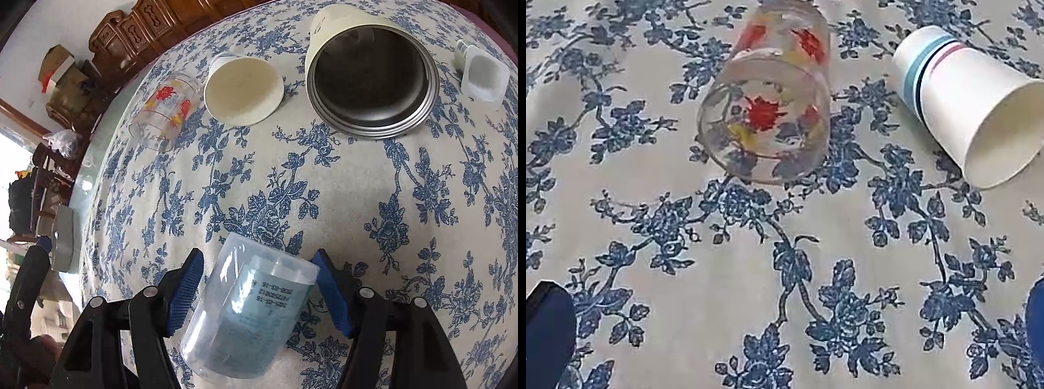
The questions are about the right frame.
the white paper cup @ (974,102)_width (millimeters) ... 58
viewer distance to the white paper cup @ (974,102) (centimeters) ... 27.8
